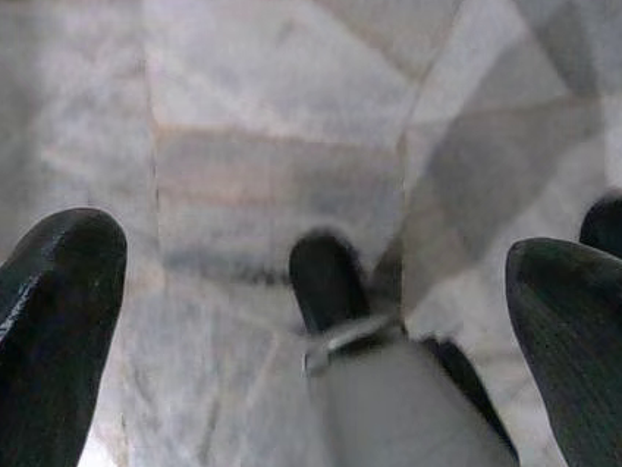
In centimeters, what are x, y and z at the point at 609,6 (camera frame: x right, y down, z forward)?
(31.9, -24.3, 64.4)

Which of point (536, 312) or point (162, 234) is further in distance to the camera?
point (162, 234)

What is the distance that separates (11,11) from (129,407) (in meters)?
0.471

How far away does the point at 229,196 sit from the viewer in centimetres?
65.9

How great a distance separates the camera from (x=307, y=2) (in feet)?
2.118

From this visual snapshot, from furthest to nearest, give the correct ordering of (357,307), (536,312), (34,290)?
(357,307), (536,312), (34,290)

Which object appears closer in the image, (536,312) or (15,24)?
(536,312)

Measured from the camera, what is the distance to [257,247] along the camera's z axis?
2.167 ft

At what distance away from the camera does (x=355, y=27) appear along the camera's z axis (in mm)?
647

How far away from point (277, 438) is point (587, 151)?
18.09 inches

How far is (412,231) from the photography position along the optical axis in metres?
0.659

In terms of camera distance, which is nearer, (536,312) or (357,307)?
(536,312)

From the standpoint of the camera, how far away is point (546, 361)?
0.305 feet

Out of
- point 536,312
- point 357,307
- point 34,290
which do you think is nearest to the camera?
point 34,290

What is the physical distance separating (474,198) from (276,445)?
1.140ft

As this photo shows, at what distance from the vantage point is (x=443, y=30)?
64.6cm

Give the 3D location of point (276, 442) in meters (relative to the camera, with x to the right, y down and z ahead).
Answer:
(-0.039, 0.231, 0.666)

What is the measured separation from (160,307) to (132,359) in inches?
2.63

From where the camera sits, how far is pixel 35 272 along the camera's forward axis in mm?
76

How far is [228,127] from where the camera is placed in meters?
0.655

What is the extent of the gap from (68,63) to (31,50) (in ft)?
0.151

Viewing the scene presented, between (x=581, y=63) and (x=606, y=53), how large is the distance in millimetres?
28

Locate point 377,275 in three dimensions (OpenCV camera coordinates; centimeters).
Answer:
(7.3, 4.6, 66.1)
